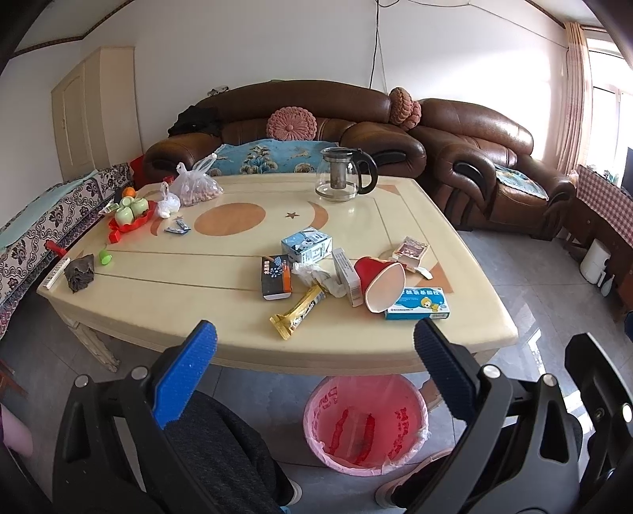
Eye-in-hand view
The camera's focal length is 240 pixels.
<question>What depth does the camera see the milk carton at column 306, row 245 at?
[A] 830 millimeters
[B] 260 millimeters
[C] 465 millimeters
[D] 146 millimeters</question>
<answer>C</answer>
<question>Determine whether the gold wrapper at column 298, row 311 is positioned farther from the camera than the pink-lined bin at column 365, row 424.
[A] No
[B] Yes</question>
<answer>A</answer>
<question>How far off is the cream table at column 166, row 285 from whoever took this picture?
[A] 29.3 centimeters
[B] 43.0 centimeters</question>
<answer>B</answer>
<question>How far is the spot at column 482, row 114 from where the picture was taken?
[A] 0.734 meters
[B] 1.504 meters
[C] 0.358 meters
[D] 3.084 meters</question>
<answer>B</answer>
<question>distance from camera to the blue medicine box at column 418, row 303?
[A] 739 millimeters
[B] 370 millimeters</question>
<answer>B</answer>
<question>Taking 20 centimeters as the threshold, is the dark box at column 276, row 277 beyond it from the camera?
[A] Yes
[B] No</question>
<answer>A</answer>
